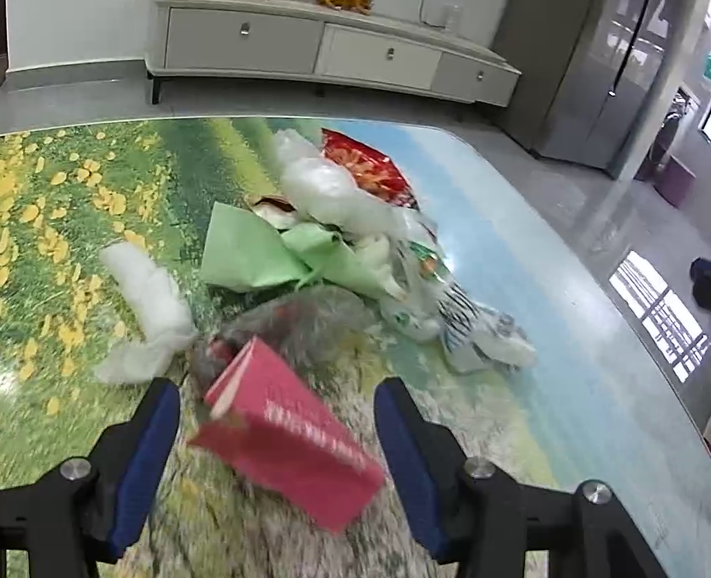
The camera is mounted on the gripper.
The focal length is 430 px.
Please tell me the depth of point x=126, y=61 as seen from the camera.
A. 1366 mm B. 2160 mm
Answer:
A
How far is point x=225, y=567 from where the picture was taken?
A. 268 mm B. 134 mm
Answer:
B
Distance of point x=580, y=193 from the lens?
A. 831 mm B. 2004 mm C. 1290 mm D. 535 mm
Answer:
B
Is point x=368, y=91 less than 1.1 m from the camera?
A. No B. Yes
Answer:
A
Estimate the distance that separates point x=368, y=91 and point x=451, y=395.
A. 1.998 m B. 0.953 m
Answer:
A
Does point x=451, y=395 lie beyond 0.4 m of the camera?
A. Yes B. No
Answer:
B
